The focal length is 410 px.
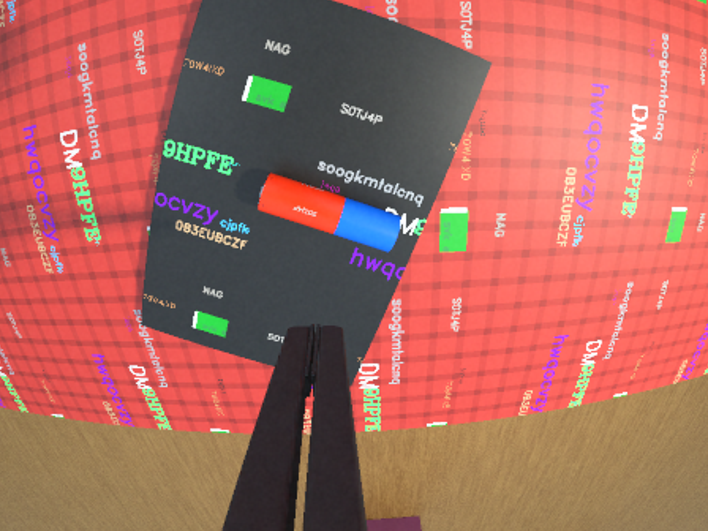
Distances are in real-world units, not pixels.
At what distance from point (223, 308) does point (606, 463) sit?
6.936 feet

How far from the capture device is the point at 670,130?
0.192m

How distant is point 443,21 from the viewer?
0.171 meters

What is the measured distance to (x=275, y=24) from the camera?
0.161 m

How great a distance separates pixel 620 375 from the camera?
0.276m

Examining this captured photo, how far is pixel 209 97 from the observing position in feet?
0.574

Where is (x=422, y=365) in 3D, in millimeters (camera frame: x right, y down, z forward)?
(45, 65, 261)

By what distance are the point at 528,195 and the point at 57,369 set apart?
35.6cm

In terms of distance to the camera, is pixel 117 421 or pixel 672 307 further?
pixel 117 421

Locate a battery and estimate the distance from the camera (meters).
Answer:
(329, 212), 0.183 meters

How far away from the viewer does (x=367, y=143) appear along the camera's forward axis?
0.614 feet

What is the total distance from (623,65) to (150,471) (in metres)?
1.983

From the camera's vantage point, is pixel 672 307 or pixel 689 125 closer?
pixel 689 125

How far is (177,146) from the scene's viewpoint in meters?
0.185

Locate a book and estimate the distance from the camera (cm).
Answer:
(308,127), 18.3 cm

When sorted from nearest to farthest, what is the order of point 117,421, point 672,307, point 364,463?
point 672,307
point 117,421
point 364,463

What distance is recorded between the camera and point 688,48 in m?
0.168

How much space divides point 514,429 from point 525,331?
4.566 feet

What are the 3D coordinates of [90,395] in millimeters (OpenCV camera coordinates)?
(-211, 104, 275)
